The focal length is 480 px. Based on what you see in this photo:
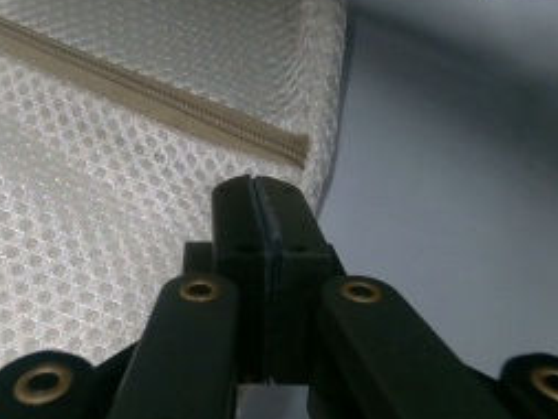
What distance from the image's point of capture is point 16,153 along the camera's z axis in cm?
10.6

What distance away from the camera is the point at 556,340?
115 mm

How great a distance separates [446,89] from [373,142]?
0.034 m

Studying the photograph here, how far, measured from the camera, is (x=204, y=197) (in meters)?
0.110

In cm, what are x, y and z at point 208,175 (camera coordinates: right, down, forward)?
(-1.7, -0.8, 11.3)

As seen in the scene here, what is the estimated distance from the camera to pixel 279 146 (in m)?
0.120

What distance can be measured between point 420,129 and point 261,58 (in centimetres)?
4.9

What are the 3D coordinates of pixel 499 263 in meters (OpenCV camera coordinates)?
(0.053, 0.013, 0.123)

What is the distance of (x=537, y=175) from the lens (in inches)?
5.54

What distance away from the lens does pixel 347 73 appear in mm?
148

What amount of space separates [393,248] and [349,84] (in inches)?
2.09

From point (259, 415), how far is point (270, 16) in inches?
4.47

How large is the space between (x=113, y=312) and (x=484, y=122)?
11.7 cm

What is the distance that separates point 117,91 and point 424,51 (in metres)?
0.097

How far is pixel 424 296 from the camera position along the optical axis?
11.5cm

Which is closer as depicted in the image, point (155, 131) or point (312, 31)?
point (155, 131)

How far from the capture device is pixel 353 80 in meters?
0.147

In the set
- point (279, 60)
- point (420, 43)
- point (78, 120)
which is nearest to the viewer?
point (78, 120)

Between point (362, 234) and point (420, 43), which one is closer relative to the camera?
point (362, 234)

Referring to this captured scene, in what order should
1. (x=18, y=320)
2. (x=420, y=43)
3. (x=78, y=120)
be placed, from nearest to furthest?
(x=18, y=320) < (x=78, y=120) < (x=420, y=43)

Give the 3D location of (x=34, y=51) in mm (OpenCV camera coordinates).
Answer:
(-66, -42, 123)

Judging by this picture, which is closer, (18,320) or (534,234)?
(18,320)

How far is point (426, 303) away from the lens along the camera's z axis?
0.114m
